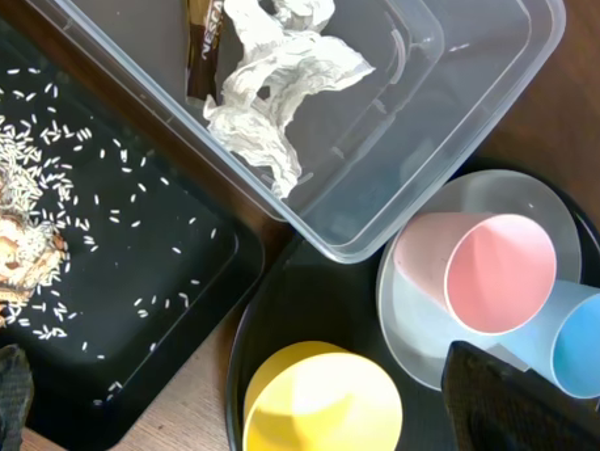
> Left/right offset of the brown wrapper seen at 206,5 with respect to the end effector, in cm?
Probably 2.1 cm to the left.
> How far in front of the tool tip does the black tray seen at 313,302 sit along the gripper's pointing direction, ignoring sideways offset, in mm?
Looks like 200 mm.
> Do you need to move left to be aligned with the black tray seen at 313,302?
No.
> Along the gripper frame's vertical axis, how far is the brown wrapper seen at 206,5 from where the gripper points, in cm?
It's 7.4 cm up in the gripper's frame.
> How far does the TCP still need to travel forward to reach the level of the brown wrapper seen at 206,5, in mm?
The brown wrapper seen at 206,5: 207 mm.
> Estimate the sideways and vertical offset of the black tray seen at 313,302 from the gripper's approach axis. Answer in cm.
Shift 5.6 cm to the right and 13.5 cm down.
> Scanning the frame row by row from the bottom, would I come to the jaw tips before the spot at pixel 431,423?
No.
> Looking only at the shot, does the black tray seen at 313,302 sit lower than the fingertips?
No.
